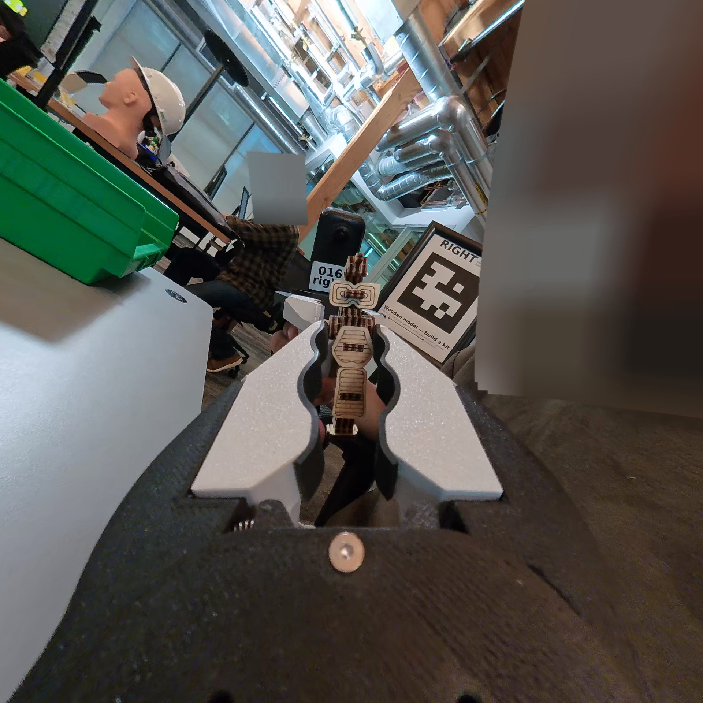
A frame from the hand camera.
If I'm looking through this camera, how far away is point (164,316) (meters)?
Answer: 0.375 m
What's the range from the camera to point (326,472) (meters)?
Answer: 1.652 m
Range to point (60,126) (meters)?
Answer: 0.386 m
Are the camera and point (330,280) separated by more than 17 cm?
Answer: yes
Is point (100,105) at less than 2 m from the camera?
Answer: no
